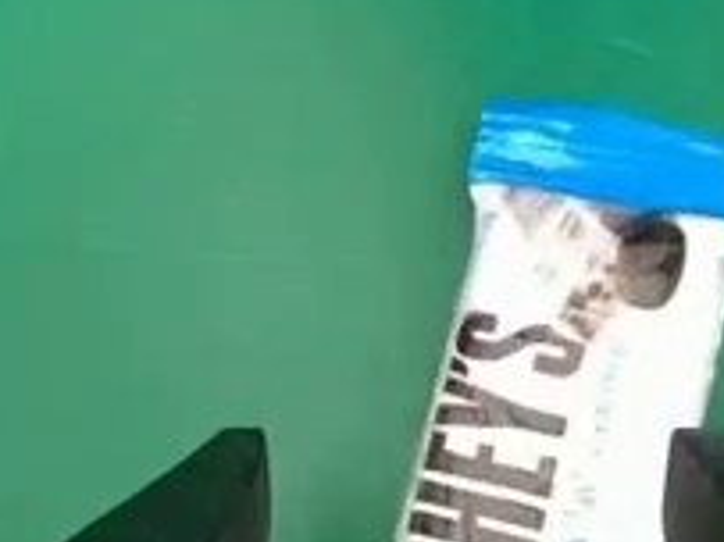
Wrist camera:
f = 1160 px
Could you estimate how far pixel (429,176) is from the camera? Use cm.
14.2 cm.

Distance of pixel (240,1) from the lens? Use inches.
6.0 in.

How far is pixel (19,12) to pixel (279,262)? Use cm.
5.3 cm.

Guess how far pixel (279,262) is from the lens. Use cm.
14.1 cm.

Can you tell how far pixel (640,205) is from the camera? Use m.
0.131 m.

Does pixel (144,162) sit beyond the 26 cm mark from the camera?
No.

